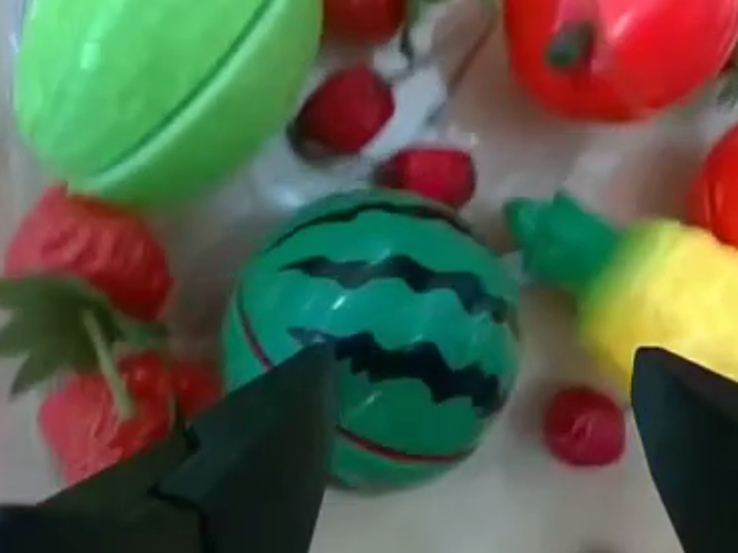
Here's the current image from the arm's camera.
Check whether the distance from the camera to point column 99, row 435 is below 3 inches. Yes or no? No
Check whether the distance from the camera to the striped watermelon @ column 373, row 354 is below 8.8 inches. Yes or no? Yes
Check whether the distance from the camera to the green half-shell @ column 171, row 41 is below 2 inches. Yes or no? No
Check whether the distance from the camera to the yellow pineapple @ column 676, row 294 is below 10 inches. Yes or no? Yes
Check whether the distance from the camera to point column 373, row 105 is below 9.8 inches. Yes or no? Yes
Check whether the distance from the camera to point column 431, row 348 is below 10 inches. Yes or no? Yes
